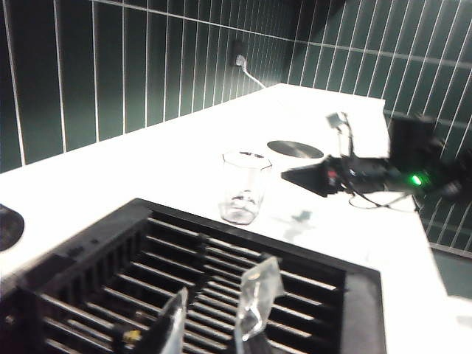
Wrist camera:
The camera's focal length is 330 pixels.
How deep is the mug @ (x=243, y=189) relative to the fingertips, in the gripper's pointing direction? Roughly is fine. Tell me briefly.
Looking down the gripper's axis, the fingertips are behind the mug @ (x=243, y=189) by 379 mm.
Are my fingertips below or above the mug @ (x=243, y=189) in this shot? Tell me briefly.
The fingertips appear below the mug @ (x=243, y=189) in the shot.
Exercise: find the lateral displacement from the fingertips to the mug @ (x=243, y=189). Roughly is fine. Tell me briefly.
Relative to the jaws, the side-to-side position of the mug @ (x=243, y=189) is 8 mm right.
